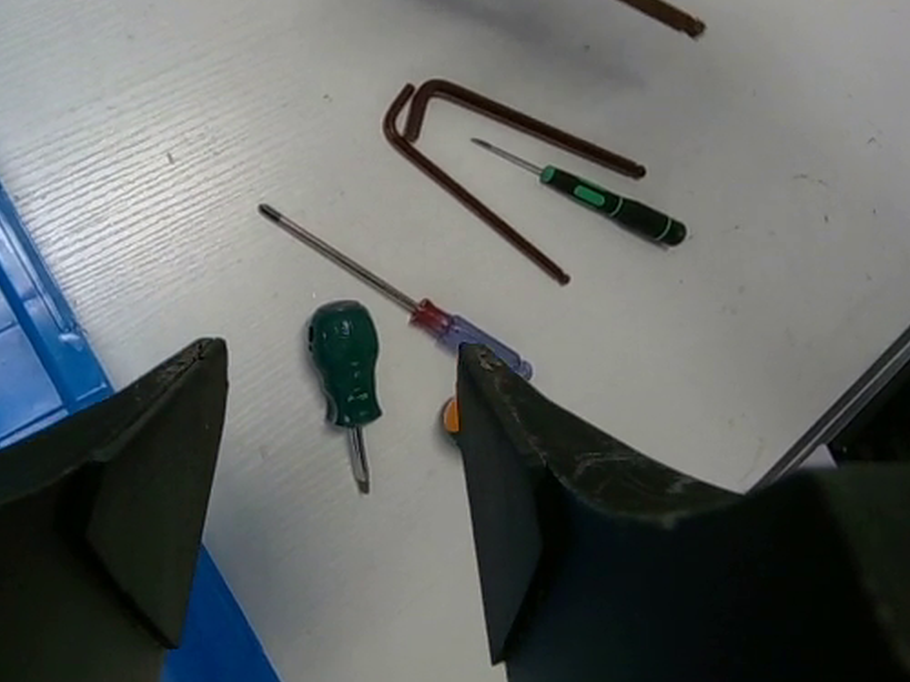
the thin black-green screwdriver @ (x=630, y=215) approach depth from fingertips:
8.7 in.
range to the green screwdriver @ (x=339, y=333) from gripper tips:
7.7 in.
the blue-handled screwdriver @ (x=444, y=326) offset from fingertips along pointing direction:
5.5 in.
